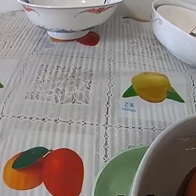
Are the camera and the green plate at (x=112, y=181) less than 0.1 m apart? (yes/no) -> no
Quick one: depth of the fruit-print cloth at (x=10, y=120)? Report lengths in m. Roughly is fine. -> 0.21 m
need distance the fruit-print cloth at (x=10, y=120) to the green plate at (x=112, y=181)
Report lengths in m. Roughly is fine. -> 0.14 m
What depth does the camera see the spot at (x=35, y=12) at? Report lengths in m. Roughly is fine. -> 0.25 m
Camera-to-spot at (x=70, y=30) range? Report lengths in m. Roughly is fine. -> 0.29 m
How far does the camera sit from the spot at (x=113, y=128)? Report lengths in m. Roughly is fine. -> 0.22 m
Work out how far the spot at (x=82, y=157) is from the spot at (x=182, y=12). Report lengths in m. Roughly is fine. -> 0.36 m
